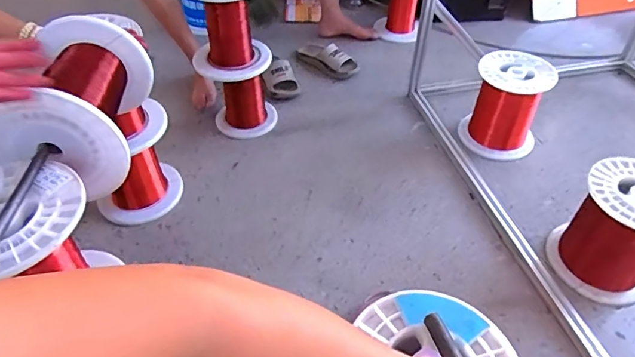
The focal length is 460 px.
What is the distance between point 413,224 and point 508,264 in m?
0.225

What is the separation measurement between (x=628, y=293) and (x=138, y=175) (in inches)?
43.26

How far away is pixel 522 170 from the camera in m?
1.257

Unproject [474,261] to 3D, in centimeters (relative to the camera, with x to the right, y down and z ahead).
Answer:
(35.6, 18.6, 105.7)

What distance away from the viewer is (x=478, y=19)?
71.66 inches

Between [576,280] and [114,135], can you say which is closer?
[114,135]

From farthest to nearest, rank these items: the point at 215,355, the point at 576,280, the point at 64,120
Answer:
1. the point at 576,280
2. the point at 64,120
3. the point at 215,355

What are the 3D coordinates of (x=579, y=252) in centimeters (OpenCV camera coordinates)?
(55.8, 15.6, 99.3)

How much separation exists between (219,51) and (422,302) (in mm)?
901

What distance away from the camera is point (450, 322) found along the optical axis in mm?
490

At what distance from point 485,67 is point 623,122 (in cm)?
48.4

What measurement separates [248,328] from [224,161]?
102.6cm

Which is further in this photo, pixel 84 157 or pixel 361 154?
pixel 361 154

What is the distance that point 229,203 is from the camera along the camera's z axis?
3.876 feet

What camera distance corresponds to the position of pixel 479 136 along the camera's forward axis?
1311 millimetres

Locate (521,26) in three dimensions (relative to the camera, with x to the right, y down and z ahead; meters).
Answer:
(0.827, -0.619, 1.824)

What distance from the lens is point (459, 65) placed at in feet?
5.161

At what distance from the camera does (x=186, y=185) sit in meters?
1.226

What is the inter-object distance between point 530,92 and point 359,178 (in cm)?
48.9

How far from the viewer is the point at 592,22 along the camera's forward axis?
1.808 m

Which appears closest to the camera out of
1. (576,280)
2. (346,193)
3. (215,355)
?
(215,355)

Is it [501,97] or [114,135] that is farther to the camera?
[501,97]

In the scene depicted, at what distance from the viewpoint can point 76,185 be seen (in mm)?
598
